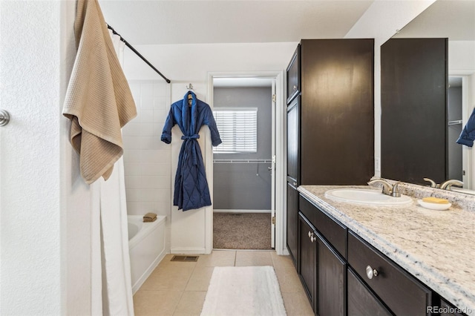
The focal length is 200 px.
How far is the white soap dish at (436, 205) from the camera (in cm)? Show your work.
Opposite edges: (417, 203), (451, 206)
Physical size ≈ 15.8 cm
Apparent size = √((451 - 417)² + (206 - 203)²) = 34 px
Distance = focal length · physical size / apparent size = 200 · 15.8 / 34 = 92.9 cm
